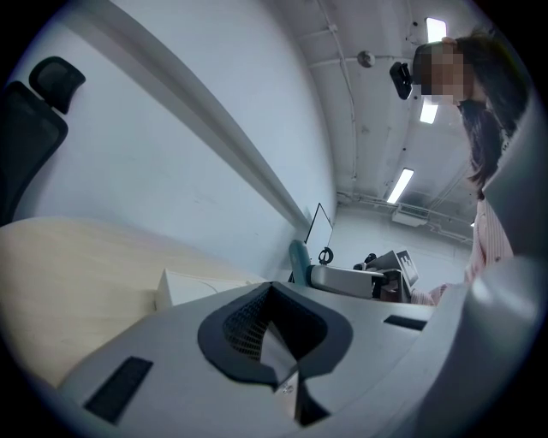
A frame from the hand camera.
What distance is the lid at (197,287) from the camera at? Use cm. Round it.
Looks like 22 cm.
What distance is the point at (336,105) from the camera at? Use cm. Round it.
Looks like 148 cm.
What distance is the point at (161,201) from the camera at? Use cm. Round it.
Looks like 54 cm.
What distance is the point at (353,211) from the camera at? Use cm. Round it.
Looks like 377 cm.
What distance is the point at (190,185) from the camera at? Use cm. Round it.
Looks like 65 cm.
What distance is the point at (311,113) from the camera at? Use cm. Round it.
Looks like 131 cm.
